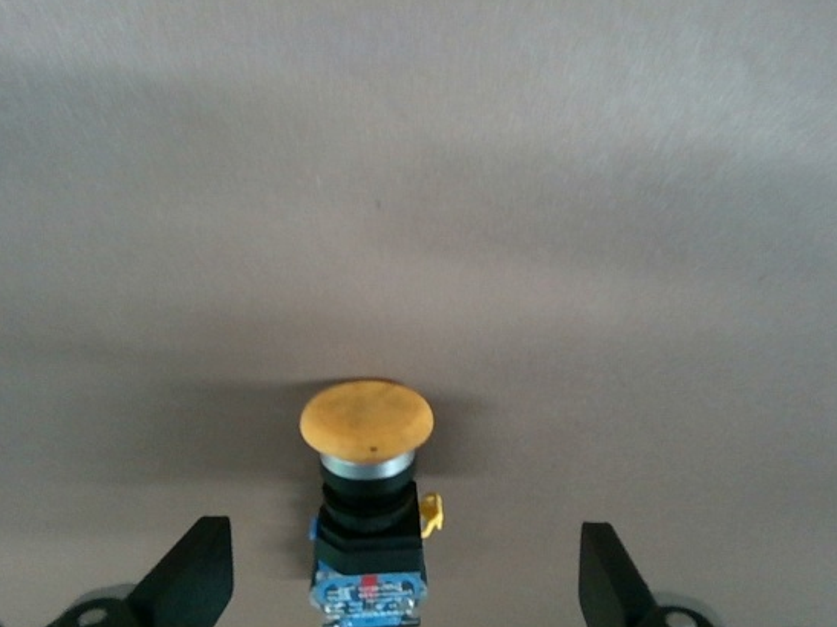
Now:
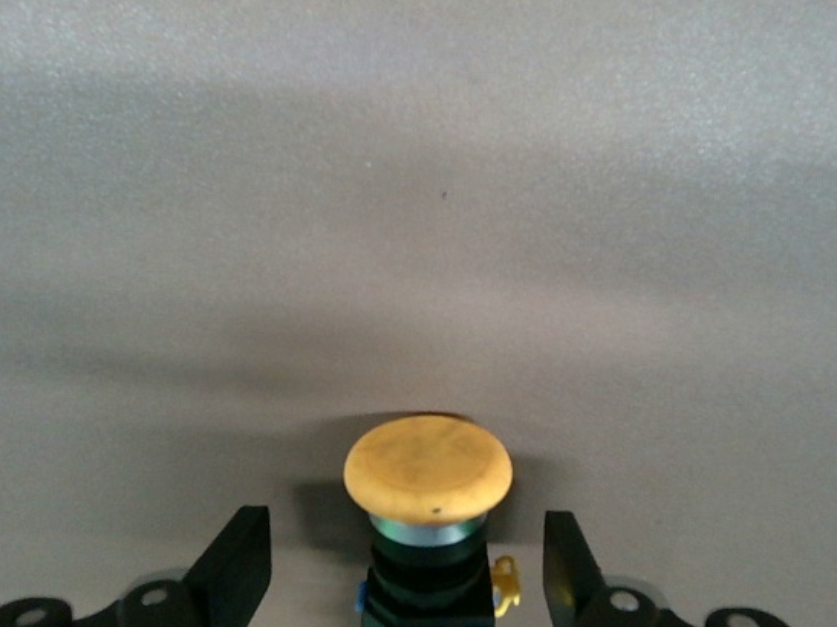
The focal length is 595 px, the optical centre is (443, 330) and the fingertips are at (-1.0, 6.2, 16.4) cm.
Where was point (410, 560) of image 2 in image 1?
[353, 491]
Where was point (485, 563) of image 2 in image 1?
[414, 495]
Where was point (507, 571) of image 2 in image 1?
[431, 503]
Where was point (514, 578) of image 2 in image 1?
[437, 508]
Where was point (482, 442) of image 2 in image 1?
[410, 399]
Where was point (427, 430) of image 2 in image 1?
[366, 391]
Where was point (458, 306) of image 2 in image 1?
[391, 293]
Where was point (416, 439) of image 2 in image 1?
[358, 398]
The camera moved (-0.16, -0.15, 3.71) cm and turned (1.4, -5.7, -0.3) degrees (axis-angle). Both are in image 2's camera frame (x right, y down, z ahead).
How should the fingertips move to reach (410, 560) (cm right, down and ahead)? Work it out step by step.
Same point in image 1: (353, 491)
Lens distortion: small
Corrected for the turn = (353, 491) rotated by (-1.4, 5.7, 0.3) degrees = (412, 505)
Parallax in y = 505 - 560 = -55 px
Pixels from centre = 505 - 330 = 175 px
Depth = (focal length × move down - pixels from centre × move ahead) / parallax = (595 × (-0.15) - 175 × 3.71) / (-55) = (-89.25 - 649.25) / (-55) = -738.5 / (-55) = 13.4 cm
Right of the camera = (x - centre x) × depth / focal length = (410 - 443) × 13.4 / 595 = -0.7 cm
Down from the camera = (y - centre y) × depth / focal length = (560 - 330) × 13.4 / 595 = 5.2 cm
From the fingertips = (right, down, depth) - fingertips = (-0.7, 5.2, 13.4) - (-1.0, 6.2, 16.4) = (0.3, -1.0, -3.0) cm
Is that point where the fingertips would close? maybe
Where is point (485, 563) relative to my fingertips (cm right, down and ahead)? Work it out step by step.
Same point in image 1: (414, 495)
Lens distortion: small
Corrected for the turn = (414, 495) rotated by (-1.4, 5.7, 0.3) degrees = (472, 511)
Parallax in y = 511 - 563 = -52 px
Pixels from centre = 511 - 330 = 181 px
Depth = (focal length × move down - pixels from centre × move ahead) / parallax = (595 × (-0.15) - 181 × 3.71) / (-52) = (-89.25 - 671.51) / (-52) = -760.76 / (-52) = 14.6 cm
Right of the camera = (x - centre x) × depth / focal length = (485 - 443) × 14.6 / 595 = 1.0 cm
Down from the camera = (y - centre y) × depth / focal length = (563 - 330) × 14.6 / 595 = 5.7 cm
From the fingertips = (right, down, depth) - fingertips = (1.0, 5.7, 14.6) - (-1.0, 6.2, 16.4) = (2.0, -0.5, -1.8) cm
Is that point where the fingertips would close? maybe
